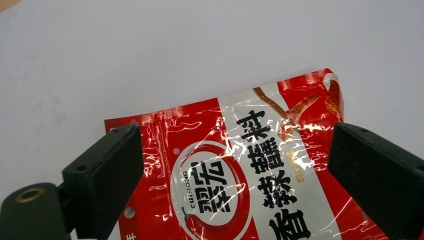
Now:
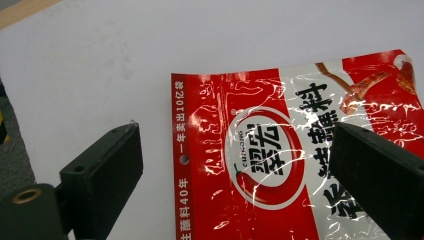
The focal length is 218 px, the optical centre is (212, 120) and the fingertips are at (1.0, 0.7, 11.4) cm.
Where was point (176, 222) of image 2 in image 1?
out of view
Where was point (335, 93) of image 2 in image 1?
[273, 120]
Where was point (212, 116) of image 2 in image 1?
[154, 159]
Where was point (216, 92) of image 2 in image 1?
[155, 132]
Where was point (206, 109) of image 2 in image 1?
[147, 152]
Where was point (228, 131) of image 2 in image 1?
[172, 173]
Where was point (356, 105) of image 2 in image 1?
[292, 130]
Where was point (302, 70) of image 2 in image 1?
[241, 97]
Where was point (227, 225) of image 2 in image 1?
out of view
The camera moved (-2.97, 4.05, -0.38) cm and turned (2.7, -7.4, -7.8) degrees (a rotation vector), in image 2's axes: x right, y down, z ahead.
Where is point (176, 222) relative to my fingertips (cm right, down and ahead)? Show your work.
Same point in image 1: out of view, so can't triangulate
Depth: about 15.8 cm
Right of the camera = (x - centre x) * depth / focal length = (176 - 212) * 15.8 / 218 = -2.6 cm
Down from the camera = (y - centre y) * depth / focal length = (222 - 120) * 15.8 / 218 = 7.4 cm
Offset = (right, down, depth) - fingertips = (-2.6, 7.4, 15.8) - (1.0, 0.7, 11.4) = (-3.6, 6.7, 4.4) cm
Is that point where the fingertips would close? no
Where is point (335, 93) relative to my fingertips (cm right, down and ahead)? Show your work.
Same point in image 1: (273, 120)
Lens distortion: small
With the camera's turn undone = (273, 120) rotated by (-2.7, 7.4, 7.8) degrees = (303, 141)
Shift in y = 141 - 93 = 48 px
Pixels from centre = 141 - 120 = 21 px
Depth = (focal length * move down - pixels from centre * move ahead) / shift = (218 * 4.05 - 21 * (-0.38)) / 48 = (882.9 - (-7.98)) / 48 = 890.88 / 48 = 18.6 cm
Right of the camera = (x - centre x) * depth / focal length = (335 - 212) * 18.6 / 218 = 10.5 cm
Down from the camera = (y - centre y) * depth / focal length = (93 - 120) * 18.6 / 218 = -2.3 cm
Offset = (right, down, depth) - fingertips = (10.5, -2.3, 18.6) - (1.0, 0.7, 11.4) = (9.5, -3.0, 7.2) cm
Is that point where the fingertips would close? no
